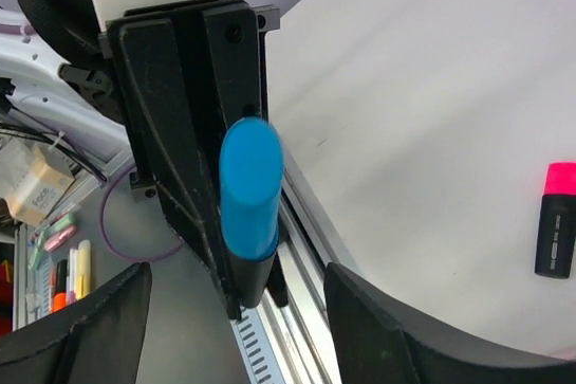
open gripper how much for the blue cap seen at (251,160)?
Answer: 1.5 cm
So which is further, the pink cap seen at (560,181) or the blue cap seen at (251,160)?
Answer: the pink cap
